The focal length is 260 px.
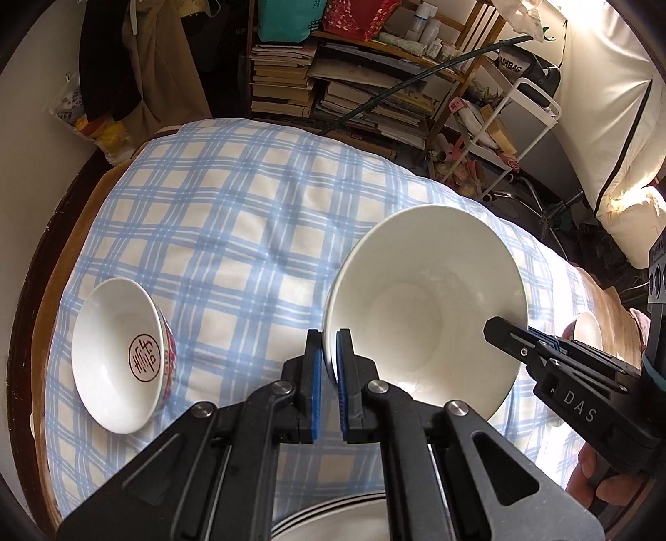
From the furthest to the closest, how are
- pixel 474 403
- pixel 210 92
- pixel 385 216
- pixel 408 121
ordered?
pixel 408 121 > pixel 210 92 > pixel 385 216 > pixel 474 403

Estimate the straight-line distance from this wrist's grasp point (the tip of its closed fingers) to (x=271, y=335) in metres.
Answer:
0.080

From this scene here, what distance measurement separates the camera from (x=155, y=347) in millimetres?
169

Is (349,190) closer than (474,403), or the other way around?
(474,403)

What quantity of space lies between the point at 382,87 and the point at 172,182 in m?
0.733

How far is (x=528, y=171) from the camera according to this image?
3.371 ft

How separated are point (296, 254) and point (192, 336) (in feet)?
0.388

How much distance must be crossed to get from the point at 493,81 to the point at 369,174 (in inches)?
32.09

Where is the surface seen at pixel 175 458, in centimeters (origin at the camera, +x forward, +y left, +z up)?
(4.4, 4.0, -4.9)

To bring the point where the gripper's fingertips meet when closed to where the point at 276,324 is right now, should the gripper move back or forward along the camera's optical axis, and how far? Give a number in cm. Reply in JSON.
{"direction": "forward", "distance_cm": 6.9}

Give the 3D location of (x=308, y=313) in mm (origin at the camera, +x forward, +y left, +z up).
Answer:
(210, 17, -36)

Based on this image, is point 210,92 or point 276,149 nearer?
point 276,149

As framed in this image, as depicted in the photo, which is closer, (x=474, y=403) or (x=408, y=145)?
(x=474, y=403)

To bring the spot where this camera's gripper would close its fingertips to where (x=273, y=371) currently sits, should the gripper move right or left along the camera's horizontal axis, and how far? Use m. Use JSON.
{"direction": "left", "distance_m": 0.043}

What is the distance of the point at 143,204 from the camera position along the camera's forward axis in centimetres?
23.0

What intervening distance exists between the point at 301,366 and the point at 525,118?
4.534ft

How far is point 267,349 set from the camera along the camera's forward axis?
18.9 centimetres

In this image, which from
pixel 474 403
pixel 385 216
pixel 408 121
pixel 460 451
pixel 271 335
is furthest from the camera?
pixel 408 121

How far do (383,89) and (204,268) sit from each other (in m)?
0.803

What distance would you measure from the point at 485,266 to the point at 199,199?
26.4 cm

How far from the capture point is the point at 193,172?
252 mm

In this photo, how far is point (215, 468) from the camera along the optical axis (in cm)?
5.2

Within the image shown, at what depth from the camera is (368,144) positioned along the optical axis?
0.860 meters

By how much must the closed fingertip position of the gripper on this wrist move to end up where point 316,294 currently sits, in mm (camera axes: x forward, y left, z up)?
(91, 11, 15)

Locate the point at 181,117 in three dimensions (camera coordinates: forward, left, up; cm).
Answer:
(64.6, 49.9, 51.7)

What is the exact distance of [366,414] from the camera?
0.228 ft

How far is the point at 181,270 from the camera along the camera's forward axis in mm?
202
